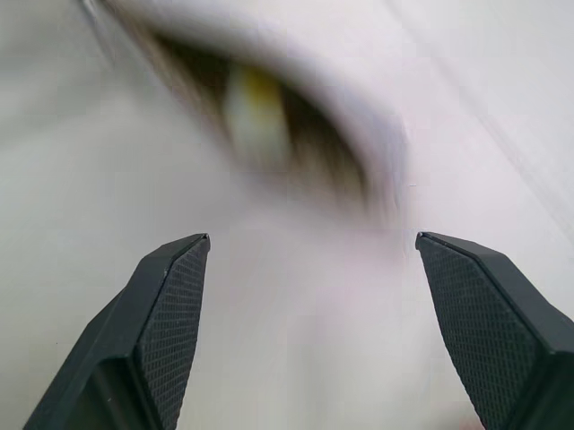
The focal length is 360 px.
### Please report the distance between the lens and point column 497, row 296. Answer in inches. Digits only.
2.6

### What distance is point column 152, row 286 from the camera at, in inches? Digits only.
2.7

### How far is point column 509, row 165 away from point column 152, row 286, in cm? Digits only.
26.7

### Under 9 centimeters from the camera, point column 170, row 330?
yes

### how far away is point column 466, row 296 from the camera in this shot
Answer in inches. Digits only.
3.0

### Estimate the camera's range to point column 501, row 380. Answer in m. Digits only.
0.065

